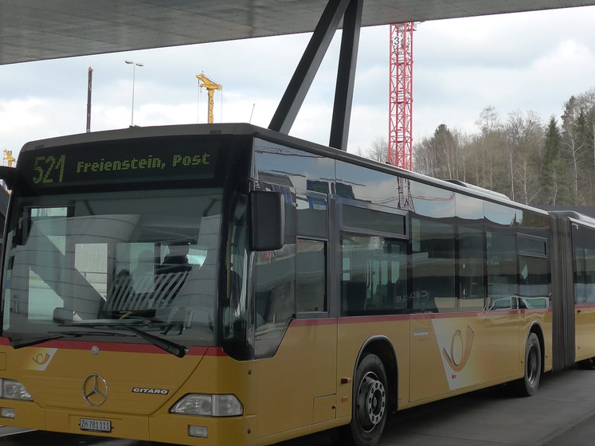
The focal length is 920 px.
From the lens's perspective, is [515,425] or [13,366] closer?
[13,366]

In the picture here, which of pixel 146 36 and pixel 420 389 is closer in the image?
pixel 420 389

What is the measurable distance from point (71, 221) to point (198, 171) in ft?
4.19

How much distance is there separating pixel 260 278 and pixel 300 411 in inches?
51.7

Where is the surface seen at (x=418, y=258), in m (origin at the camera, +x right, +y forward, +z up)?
(1.39, 10.55, -0.41)

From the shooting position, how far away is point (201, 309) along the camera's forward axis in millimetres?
7256

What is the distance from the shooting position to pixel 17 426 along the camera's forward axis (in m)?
7.97

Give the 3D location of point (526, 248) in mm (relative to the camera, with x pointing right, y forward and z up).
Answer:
(3696, 14797, -403)

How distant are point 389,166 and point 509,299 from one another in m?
4.47

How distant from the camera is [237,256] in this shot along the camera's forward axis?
23.9 feet

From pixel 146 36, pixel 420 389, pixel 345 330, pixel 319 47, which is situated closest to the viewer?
pixel 345 330

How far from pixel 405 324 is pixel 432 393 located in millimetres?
1178

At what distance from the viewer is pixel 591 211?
3440 cm

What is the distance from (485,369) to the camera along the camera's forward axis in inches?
495

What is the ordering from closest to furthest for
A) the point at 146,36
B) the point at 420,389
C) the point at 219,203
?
1. the point at 219,203
2. the point at 420,389
3. the point at 146,36

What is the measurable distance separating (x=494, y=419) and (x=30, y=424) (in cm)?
639

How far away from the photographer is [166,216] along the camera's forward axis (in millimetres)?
7561

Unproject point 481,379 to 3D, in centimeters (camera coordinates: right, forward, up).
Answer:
(247, 1237, -210)

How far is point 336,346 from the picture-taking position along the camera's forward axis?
8.56 metres

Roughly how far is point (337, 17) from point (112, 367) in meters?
8.16

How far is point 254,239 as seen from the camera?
7252 millimetres

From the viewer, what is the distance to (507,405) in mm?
13404

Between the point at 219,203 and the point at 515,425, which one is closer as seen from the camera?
the point at 219,203
